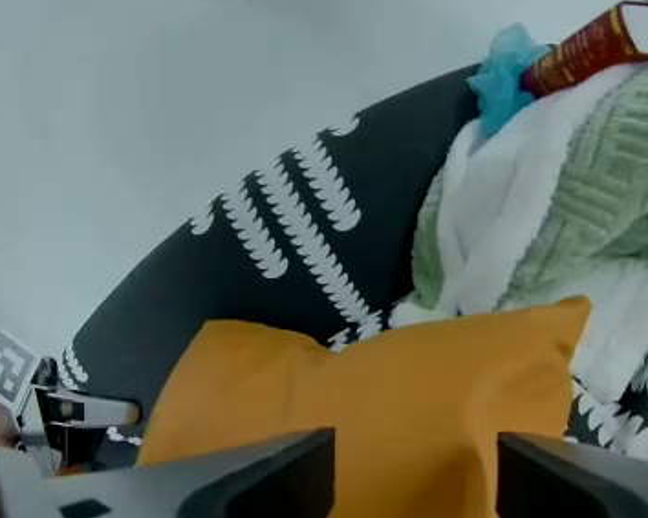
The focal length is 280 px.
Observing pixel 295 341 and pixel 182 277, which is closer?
pixel 295 341

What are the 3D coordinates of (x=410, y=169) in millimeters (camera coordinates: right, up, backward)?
(124, 138, -398)

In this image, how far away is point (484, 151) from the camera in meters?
0.291

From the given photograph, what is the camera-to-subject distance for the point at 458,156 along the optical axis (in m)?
0.338

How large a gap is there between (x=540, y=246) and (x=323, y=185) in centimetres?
30.8

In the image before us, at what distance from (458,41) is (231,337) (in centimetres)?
60.4

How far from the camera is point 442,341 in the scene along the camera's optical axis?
12.8 cm

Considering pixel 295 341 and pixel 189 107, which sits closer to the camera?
pixel 295 341

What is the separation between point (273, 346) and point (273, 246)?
16.3 centimetres

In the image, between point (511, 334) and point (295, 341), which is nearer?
point (511, 334)

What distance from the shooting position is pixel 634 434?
103 mm

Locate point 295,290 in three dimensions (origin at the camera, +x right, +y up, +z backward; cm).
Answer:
(-4.6, -4.9, -45.8)

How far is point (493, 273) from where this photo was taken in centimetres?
22.7

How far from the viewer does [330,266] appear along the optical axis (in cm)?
44.4

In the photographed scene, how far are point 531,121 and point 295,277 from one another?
0.385m

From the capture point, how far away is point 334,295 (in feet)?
1.500

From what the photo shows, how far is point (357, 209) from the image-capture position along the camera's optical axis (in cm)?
41.8

